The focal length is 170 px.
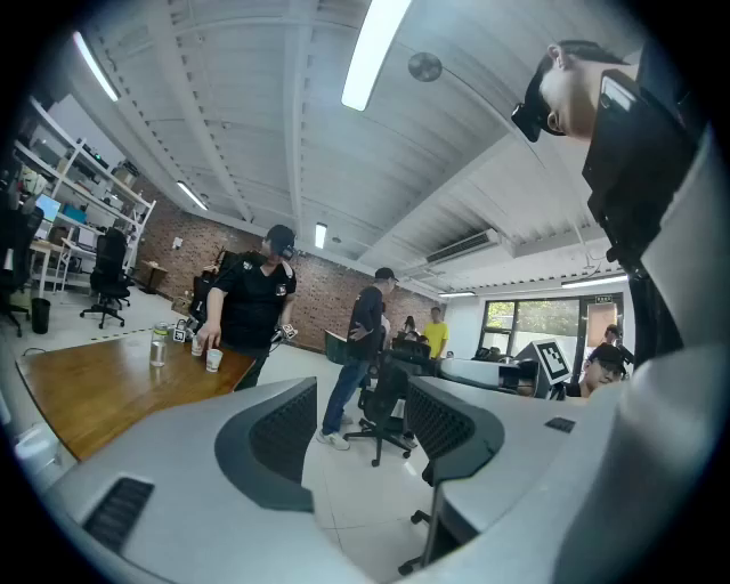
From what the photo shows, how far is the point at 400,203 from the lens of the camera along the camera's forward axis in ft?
7.906

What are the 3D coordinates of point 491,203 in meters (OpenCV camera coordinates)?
(1.588, -1.104, 1.766)

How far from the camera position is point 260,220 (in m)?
4.172

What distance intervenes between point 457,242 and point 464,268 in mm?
887

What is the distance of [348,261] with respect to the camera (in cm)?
493.9

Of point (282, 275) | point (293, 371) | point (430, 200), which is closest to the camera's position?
point (282, 275)

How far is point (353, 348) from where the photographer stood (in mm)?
1474

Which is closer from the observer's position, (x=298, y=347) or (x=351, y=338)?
(x=351, y=338)

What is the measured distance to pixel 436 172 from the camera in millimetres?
1678

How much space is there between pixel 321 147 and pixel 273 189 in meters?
1.593

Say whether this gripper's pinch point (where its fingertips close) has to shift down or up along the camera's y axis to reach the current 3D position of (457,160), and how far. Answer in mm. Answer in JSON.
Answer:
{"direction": "up", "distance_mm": 1401}

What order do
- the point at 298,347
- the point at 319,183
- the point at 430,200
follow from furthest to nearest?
the point at 298,347, the point at 319,183, the point at 430,200

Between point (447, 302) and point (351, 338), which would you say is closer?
point (351, 338)

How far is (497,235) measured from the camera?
2.135 metres

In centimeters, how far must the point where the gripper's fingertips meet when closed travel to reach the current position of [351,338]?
142.6

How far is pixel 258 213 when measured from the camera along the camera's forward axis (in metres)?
3.811

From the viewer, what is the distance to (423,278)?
16.430ft

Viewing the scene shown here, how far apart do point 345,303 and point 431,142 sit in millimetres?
4143

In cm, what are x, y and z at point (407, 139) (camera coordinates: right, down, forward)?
(42.4, -152.1, 138.2)

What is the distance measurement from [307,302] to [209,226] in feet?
11.682

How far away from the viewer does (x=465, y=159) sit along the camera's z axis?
1298 millimetres

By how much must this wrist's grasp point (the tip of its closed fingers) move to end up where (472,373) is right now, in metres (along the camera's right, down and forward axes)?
(0.104, 0.034, 0.044)

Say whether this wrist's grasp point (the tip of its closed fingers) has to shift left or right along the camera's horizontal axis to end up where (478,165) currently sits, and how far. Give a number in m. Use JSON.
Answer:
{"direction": "right", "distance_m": 1.055}

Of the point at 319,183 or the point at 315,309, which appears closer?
the point at 319,183

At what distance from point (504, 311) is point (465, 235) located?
2.759 meters

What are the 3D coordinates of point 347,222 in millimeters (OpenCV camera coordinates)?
(-375, -1392, 3396)

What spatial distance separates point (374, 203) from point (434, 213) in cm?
94.3
